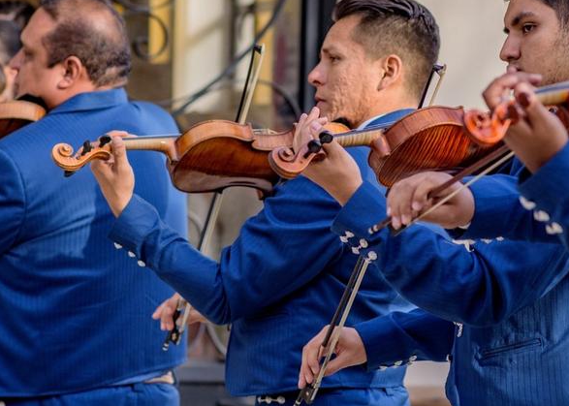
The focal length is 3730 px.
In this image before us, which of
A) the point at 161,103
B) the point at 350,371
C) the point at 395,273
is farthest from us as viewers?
the point at 161,103

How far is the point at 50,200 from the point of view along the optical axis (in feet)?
28.9

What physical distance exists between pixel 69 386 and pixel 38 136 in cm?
62

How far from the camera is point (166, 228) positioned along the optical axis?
808 cm

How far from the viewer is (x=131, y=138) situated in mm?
8083

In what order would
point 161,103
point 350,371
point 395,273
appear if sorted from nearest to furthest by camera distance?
point 395,273
point 350,371
point 161,103

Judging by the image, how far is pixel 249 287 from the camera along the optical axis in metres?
7.65

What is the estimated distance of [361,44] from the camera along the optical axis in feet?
25.3

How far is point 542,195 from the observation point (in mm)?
4765

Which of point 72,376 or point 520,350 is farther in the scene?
point 72,376

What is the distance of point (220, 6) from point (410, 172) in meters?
6.23

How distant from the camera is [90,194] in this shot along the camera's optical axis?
8961mm

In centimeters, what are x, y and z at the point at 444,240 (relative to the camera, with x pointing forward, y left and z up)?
(660, -28, -7)

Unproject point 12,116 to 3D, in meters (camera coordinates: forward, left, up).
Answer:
(9.22, 0.67, 0.21)

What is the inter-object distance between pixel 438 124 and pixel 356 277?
115 centimetres

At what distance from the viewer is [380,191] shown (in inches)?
262

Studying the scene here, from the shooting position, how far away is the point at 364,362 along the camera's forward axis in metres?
7.49

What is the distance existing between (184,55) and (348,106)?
4.87 meters

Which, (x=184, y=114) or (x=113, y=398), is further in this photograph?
(x=184, y=114)

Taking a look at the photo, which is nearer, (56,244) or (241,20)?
(56,244)

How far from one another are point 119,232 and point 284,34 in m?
4.70

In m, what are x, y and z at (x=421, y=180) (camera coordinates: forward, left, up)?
(5.66, -0.21, 0.03)

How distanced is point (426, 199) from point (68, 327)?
10.8ft
